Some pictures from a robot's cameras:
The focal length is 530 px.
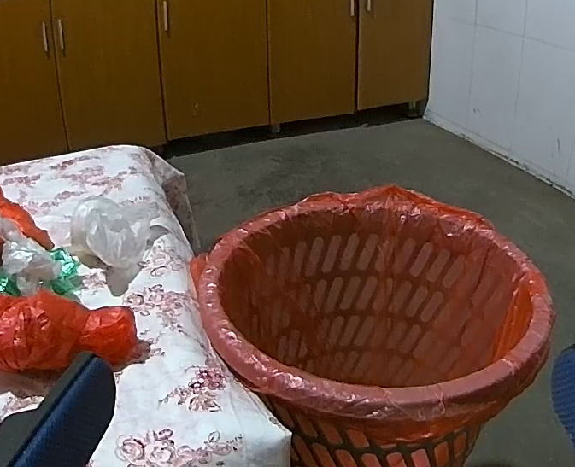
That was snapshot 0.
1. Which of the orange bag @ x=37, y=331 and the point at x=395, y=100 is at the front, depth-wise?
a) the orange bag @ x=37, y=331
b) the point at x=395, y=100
a
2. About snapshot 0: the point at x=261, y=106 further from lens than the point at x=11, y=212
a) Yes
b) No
a
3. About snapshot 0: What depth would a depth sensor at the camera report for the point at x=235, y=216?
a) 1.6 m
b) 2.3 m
a
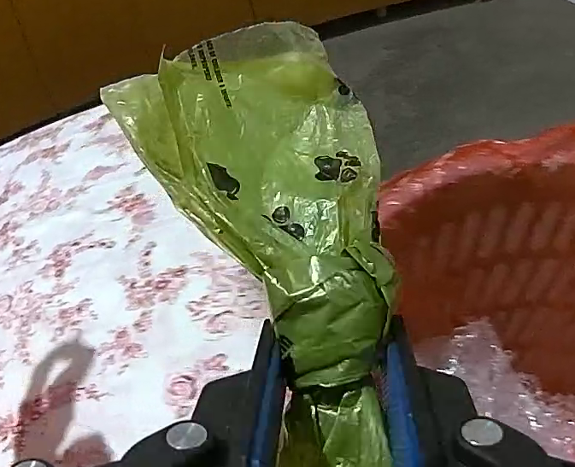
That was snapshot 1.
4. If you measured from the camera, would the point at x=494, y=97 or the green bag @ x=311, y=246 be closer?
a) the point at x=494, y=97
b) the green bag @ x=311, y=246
b
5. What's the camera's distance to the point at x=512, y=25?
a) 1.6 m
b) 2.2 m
a
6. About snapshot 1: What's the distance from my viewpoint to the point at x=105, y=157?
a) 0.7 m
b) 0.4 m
b
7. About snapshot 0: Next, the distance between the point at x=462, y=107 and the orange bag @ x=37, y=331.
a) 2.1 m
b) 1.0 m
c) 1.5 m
a
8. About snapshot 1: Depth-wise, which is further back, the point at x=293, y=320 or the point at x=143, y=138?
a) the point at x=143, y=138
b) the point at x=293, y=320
a
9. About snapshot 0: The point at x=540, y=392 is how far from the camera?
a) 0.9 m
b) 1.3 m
a
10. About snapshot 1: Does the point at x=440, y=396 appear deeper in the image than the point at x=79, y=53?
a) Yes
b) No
b
